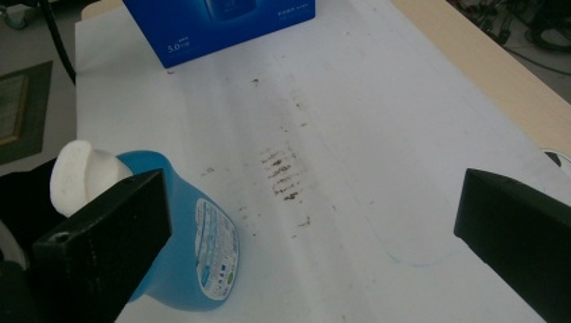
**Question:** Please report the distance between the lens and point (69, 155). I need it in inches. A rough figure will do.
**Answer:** 5 inches.

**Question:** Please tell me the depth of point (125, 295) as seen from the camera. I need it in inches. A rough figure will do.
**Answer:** 3 inches.

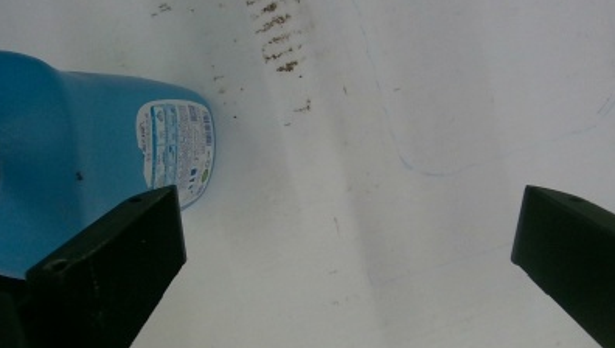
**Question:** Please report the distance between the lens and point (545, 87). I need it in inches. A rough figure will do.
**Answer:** 10 inches.

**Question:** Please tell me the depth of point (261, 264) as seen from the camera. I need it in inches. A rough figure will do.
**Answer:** 11 inches.

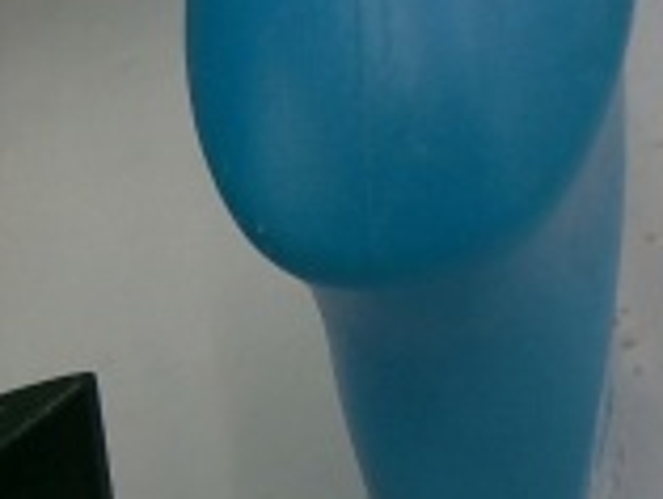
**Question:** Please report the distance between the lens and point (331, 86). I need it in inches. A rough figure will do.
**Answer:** 4 inches.

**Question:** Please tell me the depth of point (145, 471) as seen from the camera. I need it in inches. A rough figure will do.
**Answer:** 10 inches.

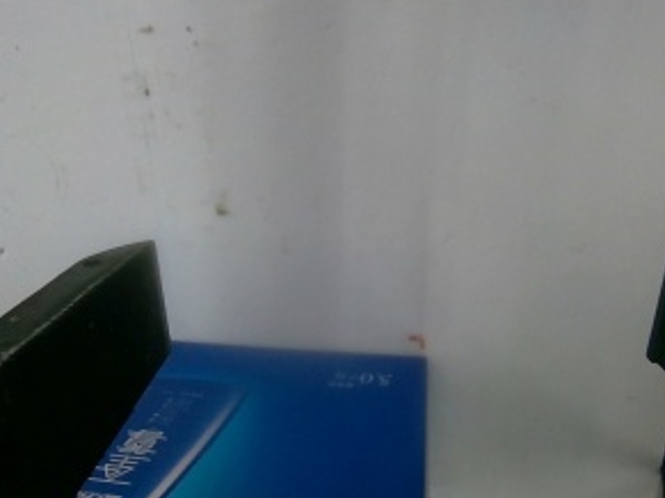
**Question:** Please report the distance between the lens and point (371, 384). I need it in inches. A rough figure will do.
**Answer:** 10 inches.

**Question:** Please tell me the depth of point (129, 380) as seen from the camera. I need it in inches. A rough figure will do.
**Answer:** 3 inches.

